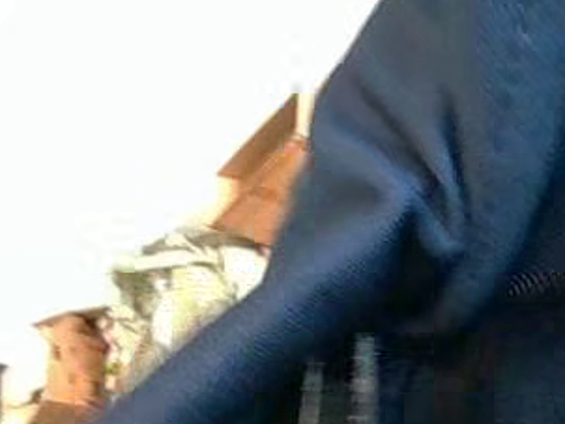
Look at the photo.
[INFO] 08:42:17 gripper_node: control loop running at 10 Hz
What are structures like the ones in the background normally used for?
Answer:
Living or working in
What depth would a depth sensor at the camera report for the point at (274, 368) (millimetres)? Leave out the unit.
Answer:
80
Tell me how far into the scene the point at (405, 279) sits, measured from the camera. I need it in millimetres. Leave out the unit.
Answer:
85
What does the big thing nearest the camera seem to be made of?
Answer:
It seems to be made of woven cloth.
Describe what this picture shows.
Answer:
A blurry, tilted view shows dark blue fabric close to the camera, with reddish-brown buildings and pale greenery behind it under a bright white sky.
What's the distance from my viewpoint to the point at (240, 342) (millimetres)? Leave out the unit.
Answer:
80
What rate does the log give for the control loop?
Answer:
The log gives a control loop rate of 10 Hz.
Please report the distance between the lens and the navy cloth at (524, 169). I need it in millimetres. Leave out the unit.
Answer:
76
